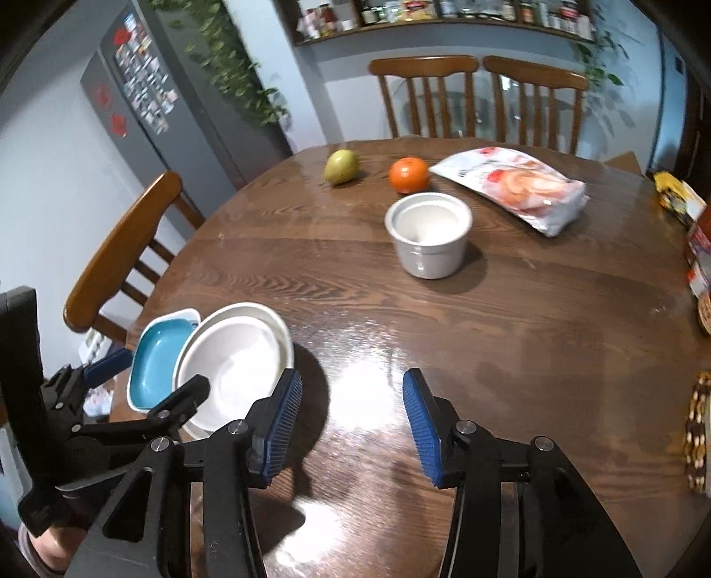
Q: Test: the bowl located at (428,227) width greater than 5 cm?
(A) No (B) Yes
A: (B) Yes
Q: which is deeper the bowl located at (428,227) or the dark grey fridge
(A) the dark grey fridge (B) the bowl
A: (A) the dark grey fridge
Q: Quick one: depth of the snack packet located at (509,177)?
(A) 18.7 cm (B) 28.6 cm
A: (B) 28.6 cm
